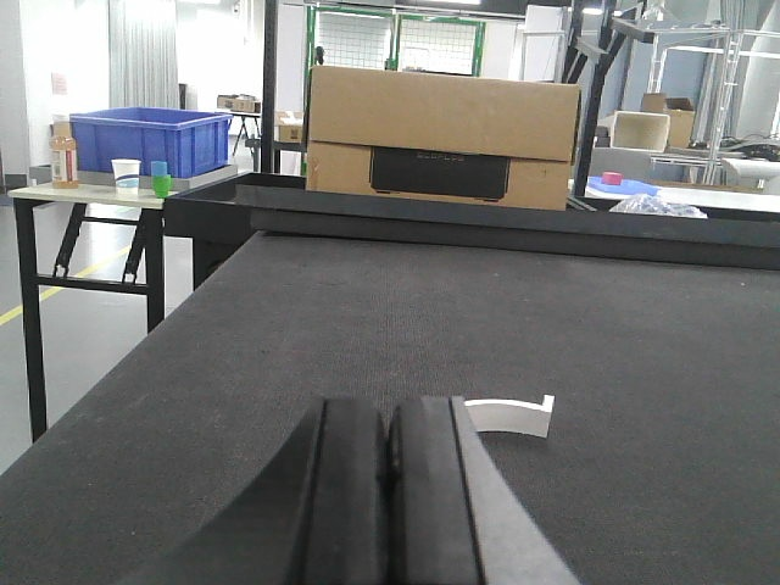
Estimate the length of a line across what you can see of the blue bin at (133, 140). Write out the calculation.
True size: about 43.0 cm
Edges: (72, 136), (226, 147)
Apparent size = sqrt((226 - 72)^2 + (147 - 136)^2) = 154 px
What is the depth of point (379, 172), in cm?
102.4
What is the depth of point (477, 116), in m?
1.006
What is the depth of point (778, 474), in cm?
43.3
